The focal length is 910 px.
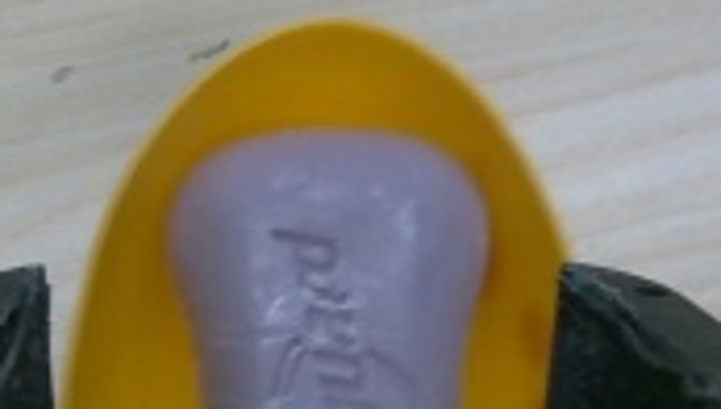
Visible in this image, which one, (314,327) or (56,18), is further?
(56,18)

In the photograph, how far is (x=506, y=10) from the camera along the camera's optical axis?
209 millimetres

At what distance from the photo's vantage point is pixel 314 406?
0.126m

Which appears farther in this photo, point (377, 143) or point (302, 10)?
point (302, 10)

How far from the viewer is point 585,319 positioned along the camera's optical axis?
0.097m

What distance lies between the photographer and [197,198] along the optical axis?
13.5cm

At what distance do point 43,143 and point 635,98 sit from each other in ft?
0.420

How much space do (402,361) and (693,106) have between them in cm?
11.0

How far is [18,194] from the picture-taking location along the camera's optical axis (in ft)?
0.611

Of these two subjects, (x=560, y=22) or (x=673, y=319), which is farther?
(x=560, y=22)

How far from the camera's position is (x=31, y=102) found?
0.629 ft

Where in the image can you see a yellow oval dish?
[327,77]

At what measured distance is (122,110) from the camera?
0.635ft

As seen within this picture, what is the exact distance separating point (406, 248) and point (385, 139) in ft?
0.063

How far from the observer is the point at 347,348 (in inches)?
5.07

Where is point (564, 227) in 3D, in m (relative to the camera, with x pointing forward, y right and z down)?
(0.197, 0.042, 0.005)

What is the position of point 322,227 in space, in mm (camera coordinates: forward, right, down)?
(133, -6, 3)

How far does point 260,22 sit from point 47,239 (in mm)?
66
